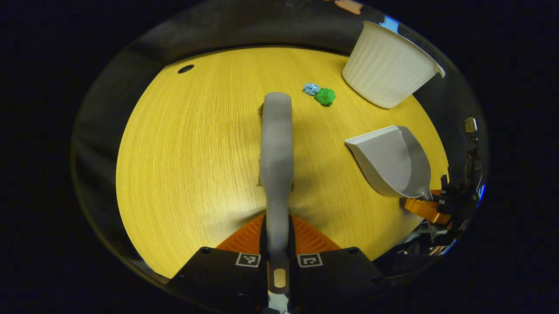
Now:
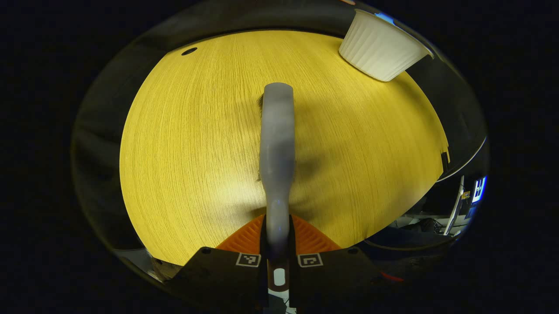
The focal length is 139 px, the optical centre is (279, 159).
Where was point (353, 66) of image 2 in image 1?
[355, 92]
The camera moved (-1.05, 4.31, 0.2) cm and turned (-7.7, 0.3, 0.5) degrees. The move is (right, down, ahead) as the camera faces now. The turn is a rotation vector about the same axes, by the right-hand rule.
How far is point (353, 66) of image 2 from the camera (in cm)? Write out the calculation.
Match in image 1: (355, 92)
Lens distortion: too large to triangulate
Depth by eye ≈ 23.8 cm
